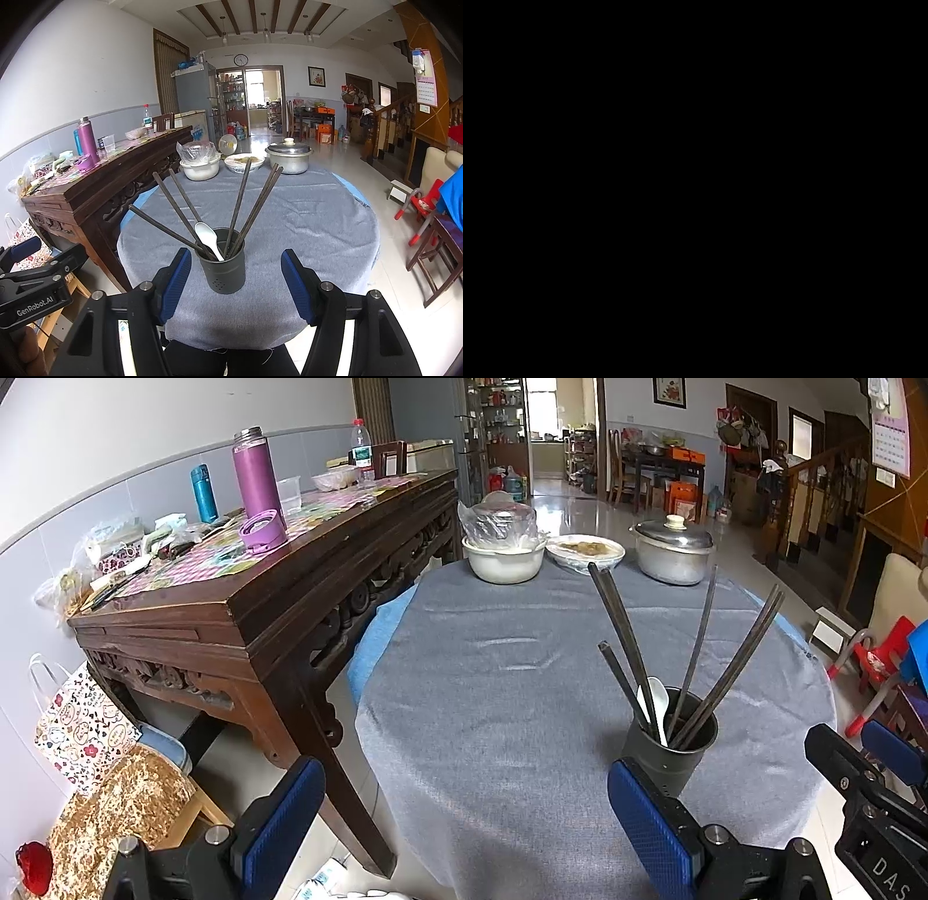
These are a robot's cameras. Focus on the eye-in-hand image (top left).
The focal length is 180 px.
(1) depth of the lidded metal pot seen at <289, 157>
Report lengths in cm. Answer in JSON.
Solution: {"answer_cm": 68.3}
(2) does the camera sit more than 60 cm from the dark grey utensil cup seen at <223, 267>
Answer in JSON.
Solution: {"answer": false}
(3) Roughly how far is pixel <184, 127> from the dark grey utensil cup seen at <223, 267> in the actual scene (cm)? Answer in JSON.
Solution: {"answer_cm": 101.8}
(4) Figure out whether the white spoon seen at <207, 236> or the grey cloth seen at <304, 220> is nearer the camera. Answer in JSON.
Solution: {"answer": "white spoon"}
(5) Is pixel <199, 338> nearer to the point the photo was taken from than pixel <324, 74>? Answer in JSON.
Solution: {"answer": true}
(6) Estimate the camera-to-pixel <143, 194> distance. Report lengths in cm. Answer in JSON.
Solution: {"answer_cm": 67.1}
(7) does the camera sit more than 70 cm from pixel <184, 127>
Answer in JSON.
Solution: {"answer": true}
